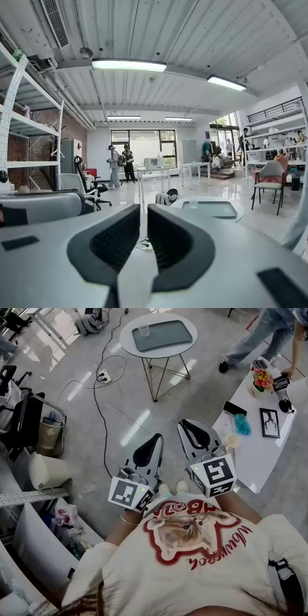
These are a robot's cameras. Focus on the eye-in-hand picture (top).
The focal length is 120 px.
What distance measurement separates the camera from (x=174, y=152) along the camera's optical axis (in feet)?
17.047

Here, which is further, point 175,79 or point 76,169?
point 175,79

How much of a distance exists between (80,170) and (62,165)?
1.727 ft

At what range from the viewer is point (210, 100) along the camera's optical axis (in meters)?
3.702

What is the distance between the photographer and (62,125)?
2.544 meters

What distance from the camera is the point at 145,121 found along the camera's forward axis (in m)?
4.998

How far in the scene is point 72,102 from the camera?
230.5 cm

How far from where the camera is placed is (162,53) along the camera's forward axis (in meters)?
1.711

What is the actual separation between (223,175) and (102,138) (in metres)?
5.281

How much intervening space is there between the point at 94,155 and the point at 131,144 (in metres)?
1.653

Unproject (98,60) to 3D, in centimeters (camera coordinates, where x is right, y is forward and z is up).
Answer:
(-80.6, 129.7, 139.3)

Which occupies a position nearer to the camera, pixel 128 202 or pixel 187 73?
pixel 187 73

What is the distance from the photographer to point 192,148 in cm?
529.2

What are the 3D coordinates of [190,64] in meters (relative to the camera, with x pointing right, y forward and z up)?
(0.806, 2.004, 1.852)

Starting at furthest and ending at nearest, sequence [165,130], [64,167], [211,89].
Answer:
[165,130] > [211,89] > [64,167]

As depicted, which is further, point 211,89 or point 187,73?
point 211,89

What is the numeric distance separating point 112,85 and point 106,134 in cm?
261.1

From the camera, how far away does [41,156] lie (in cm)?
170.2

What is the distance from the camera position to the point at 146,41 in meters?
1.425

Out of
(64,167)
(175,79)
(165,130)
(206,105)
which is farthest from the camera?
(165,130)

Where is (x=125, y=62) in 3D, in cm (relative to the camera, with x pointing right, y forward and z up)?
(-41.6, 143.2, 140.5)

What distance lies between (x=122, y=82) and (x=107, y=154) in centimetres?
313.2

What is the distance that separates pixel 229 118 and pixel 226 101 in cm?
195.3
